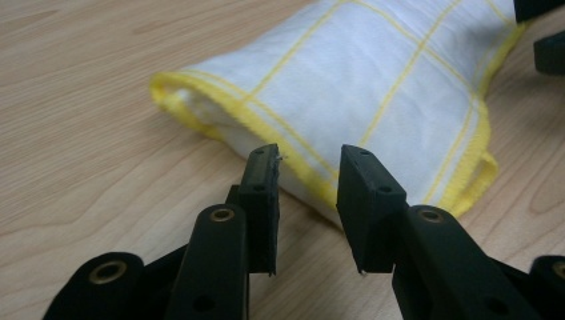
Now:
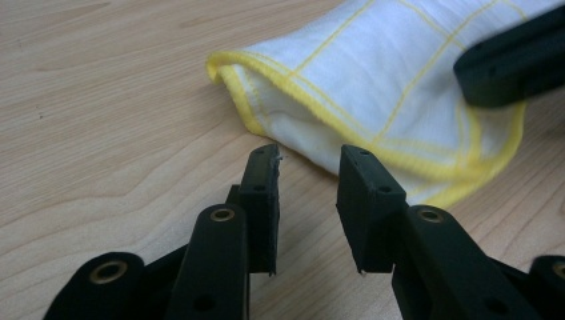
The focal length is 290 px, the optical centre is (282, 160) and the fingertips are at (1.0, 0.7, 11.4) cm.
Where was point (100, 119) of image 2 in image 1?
[47, 139]
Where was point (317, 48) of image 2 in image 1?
[276, 65]
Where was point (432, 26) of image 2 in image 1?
[402, 31]
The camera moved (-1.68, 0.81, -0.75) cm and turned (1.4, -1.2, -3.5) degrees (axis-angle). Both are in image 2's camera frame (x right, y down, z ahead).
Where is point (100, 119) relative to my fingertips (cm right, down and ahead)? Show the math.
Same point in image 1: (47, 139)
Lens distortion: small
Corrected for the turn = (47, 139) rotated by (-1.4, 1.2, 3.5) degrees = (59, 133)
Shift in x = 59 - 100 = -41 px
Pixels from centre = 59 - 282 = -223 px
Depth = (focal length * move right - pixels from centre * move ahead) / shift = (290 * (-1.68) - (-223) * (-0.75)) / (-41) = (-487.2 - 167.25) / (-41) = -654.45 / (-41) = 16.0 cm
Right of the camera = (x - centre x) * depth / focal length = (100 - 282) * 16.0 / 290 = -10.0 cm
Down from the camera = (y - centre y) * depth / focal length = (119 - 160) * 16.0 / 290 = -2.3 cm
Offset = (right, down, depth) - fingertips = (-10.0, -2.3, 16.0) - (1.0, 0.7, 11.4) = (-11.0, -3.0, 4.6) cm
Between the fingers? no
